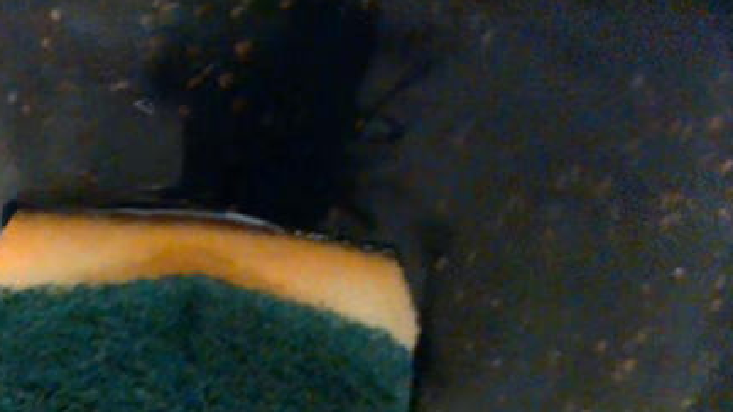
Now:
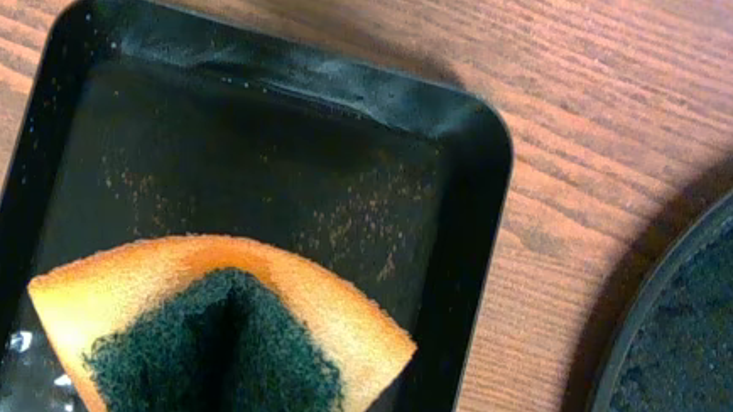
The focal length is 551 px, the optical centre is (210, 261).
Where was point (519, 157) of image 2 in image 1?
out of view
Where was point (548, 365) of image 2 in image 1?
out of view
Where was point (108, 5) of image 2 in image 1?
out of view
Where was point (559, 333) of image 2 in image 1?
out of view
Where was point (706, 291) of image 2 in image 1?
out of view
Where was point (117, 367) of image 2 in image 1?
moved
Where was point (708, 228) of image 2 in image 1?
out of view
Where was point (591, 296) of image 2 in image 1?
out of view
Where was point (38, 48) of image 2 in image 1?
out of view
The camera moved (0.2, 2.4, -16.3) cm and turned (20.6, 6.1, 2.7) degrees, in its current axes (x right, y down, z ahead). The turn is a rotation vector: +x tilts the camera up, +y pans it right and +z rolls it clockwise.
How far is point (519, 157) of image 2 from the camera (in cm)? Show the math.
Same point in image 1: out of view, so can't triangulate
Estimated depth ≈ 25.6 cm
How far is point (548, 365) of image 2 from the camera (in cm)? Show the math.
Same point in image 1: out of view, so can't triangulate
Estimated depth ≈ 25.2 cm
